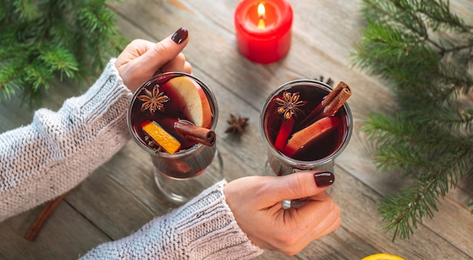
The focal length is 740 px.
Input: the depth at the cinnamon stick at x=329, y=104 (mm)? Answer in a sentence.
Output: The cinnamon stick at x=329, y=104 appears at a camera distance of 638 mm.
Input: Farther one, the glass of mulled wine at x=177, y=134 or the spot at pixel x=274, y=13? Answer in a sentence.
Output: In this photo, of the glass of mulled wine at x=177, y=134 and the spot at pixel x=274, y=13, the more distant one is the spot at pixel x=274, y=13.
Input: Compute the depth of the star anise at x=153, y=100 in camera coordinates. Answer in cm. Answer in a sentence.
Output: The star anise at x=153, y=100 lies at roughly 66.4 cm from the camera.
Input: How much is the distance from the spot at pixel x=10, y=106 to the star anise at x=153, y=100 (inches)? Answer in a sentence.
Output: Between the spot at pixel x=10, y=106 and the star anise at x=153, y=100, the distance is 10.2 in.
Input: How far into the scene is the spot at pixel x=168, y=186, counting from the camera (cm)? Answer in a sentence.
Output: Measured from the camera, the spot at pixel x=168, y=186 is 81.3 cm away.
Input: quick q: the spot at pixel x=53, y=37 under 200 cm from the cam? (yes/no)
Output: yes
